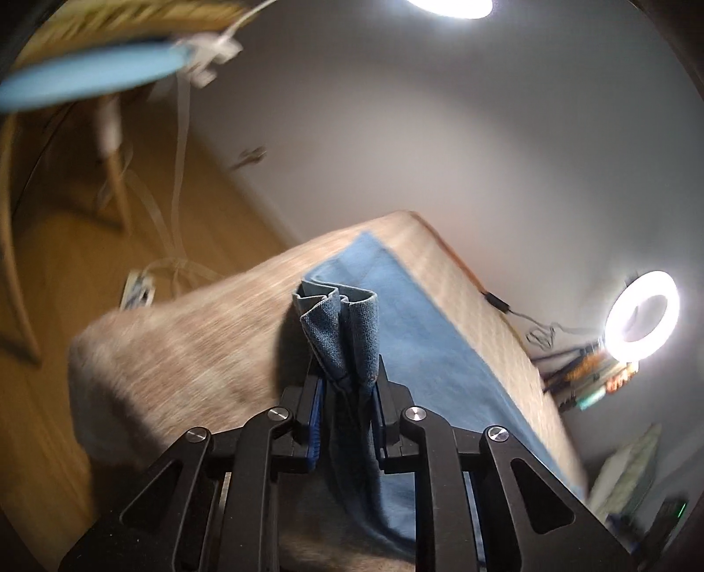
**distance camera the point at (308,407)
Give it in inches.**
~3.2 in

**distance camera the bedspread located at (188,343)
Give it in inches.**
~4.1 in

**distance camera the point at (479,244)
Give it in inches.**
~22.3 in

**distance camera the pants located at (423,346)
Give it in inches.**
~7.7 in

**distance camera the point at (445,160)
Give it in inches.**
~21.0 in

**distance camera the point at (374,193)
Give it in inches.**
~24.6 in

